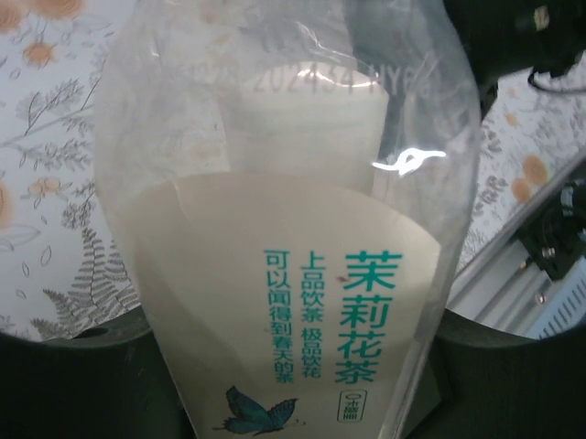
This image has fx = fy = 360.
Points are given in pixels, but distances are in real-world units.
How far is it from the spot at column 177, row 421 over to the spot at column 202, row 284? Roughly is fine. approximately 4 cm
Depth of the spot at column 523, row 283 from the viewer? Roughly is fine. approximately 37 cm
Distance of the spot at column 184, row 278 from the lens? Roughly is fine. approximately 6 cm
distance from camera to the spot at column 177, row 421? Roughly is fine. approximately 8 cm
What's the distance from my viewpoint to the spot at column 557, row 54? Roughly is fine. approximately 16 cm
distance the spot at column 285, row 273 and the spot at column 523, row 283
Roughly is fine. approximately 40 cm
